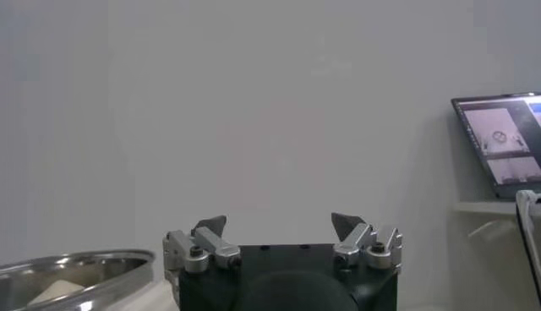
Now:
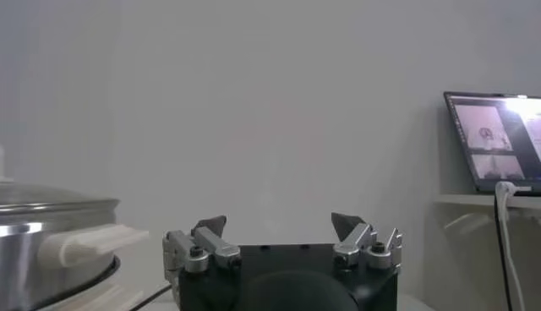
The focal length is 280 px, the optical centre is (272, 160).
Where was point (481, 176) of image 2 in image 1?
[499, 181]
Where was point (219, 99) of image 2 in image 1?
[231, 132]
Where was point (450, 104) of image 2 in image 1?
[459, 111]
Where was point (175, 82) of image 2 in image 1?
[188, 120]
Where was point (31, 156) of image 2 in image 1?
[62, 206]
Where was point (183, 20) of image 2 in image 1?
[190, 60]
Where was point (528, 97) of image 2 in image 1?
[536, 94]
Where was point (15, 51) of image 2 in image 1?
[40, 110]
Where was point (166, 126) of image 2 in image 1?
[184, 163]
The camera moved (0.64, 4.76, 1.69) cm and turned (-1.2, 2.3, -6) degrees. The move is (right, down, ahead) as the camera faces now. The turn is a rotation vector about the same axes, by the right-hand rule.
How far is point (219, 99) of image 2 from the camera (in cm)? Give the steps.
Same point in image 1: (231, 132)
Lens distortion: small
With the camera's turn undone = (231, 132) rotated by (1.2, -2.3, 6) degrees = (223, 121)
Disparity in y = 121 − 99 = 22 px
Pixels from centre = 121 − 160 = -39 px
Depth = (focal length × move down − pixels from centre × move ahead) / disparity = (280 × 4.76 − (-39) × 1.69) / 22 = (1332.8 − (-65.91)) / 22 = 1398.71 / 22 = 63.6 cm
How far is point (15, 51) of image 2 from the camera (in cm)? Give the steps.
Same point in image 1: (40, 110)
Lens distortion: small
With the camera's turn undone = (40, 110) rotated by (1.2, -2.3, 6) degrees = (26, 76)
Disparity in y = 76 − 51 = 25 px
Pixels from centre = 76 − 160 = -84 px
Depth = (focal length × move down − pixels from centre × move ahead) / disparity = (280 × 4.76 − (-84) × 1.69) / 25 = (1332.8 − (-141.96)) / 25 = 1474.76 / 25 = 59.0 cm
